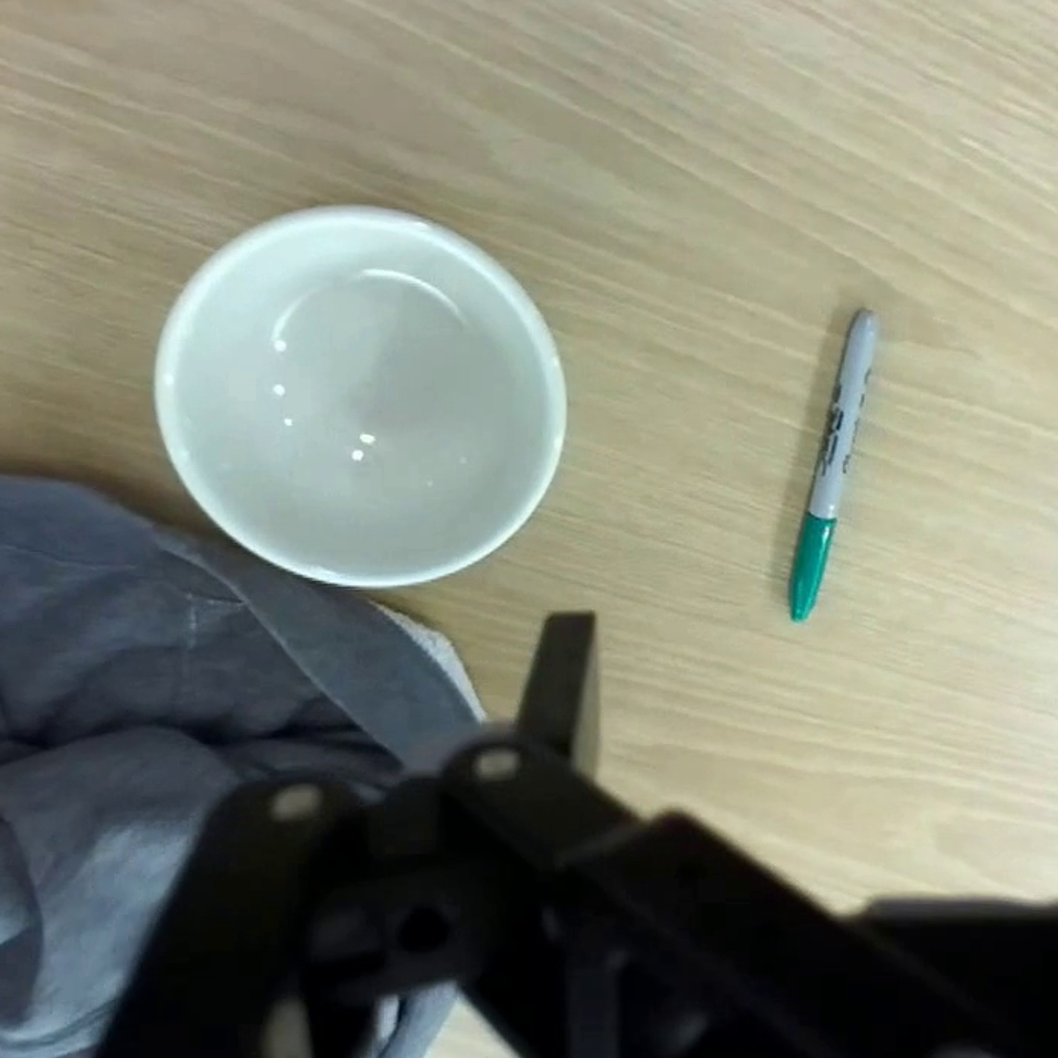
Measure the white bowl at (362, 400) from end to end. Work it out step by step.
True size ≈ 12.8 cm
Edge pixels: (155, 376), (565, 417)
Size in the image = sqrt((565 - 155)^2 + (417 - 376)^2) = 412 px
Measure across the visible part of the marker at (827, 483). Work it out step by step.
True size ≈ 13.2 cm
Edge pixels: (795, 621), (869, 311)
Size in the image = sqrt((869 - 795)^2 + (621 - 311)^2) = 319 px
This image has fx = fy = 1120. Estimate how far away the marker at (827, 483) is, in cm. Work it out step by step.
Depth = focal length * true size / size in the image = 1120 * 13.2 / 319 = 46.3 cm
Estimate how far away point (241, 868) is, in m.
0.10
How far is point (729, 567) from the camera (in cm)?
47.4
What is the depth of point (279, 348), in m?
0.39
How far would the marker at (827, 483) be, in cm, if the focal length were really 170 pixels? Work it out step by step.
Depth = focal length * true size / size in the image = 170 * 13.2 / 319 = 7.0 cm
